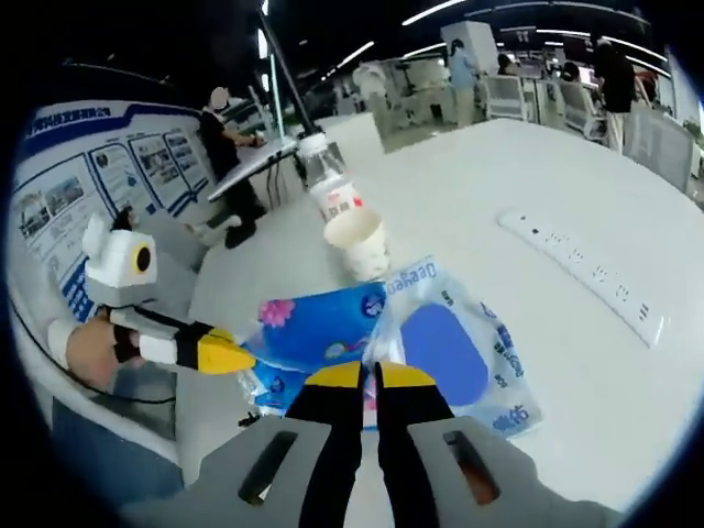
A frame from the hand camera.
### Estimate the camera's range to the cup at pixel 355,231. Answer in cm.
Around 25.1 centimetres.

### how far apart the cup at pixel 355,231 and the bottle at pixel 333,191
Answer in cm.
Roughly 5.7 centimetres.

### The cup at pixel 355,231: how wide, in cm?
5.2 centimetres

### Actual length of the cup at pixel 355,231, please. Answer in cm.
8.6 centimetres or so.

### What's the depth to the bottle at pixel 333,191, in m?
About 0.265 metres from the camera.

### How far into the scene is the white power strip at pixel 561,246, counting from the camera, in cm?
I'd say 22.5 centimetres.

